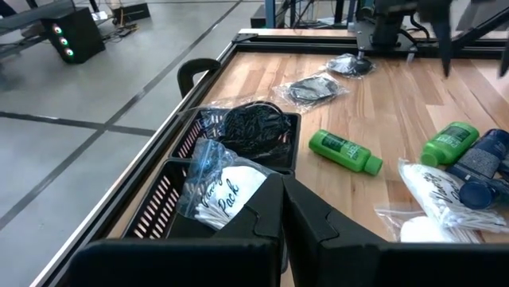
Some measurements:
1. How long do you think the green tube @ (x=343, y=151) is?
roughly 4.0 inches
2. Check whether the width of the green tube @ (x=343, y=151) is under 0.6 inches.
no
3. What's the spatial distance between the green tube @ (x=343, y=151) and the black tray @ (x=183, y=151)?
roughly 8.7 inches
